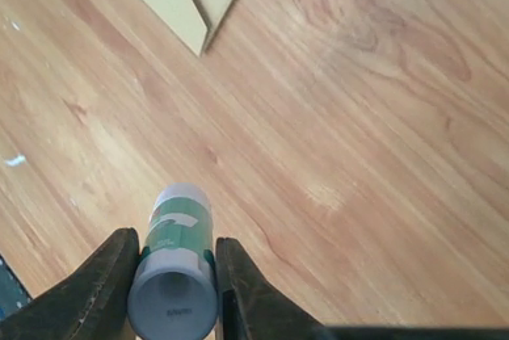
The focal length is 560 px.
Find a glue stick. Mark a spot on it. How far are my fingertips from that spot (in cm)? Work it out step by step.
Where the fingertips would meet: at (176, 247), depth: about 14.9 cm
Glue stick: at (171, 297), depth: about 11.8 cm
Ahead = object depth - fingertip depth = 11.8 - 14.9 = -3.1 cm
Right of the fingertips: about 0.0 cm
Down from the fingertips: about 0.7 cm
Total distance = sqrt(ahead^2 + right^2 + down^2) = sqrt((-3.1)^2 + 0.0^2 + 0.7^2) = 3.2 cm
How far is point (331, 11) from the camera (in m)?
0.230
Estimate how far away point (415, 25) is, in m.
0.210
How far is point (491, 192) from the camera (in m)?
0.212
